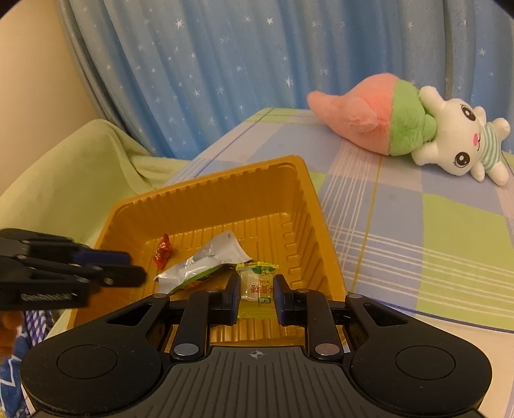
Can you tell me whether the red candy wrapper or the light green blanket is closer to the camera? the red candy wrapper
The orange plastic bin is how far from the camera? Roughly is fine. 30 centimeters
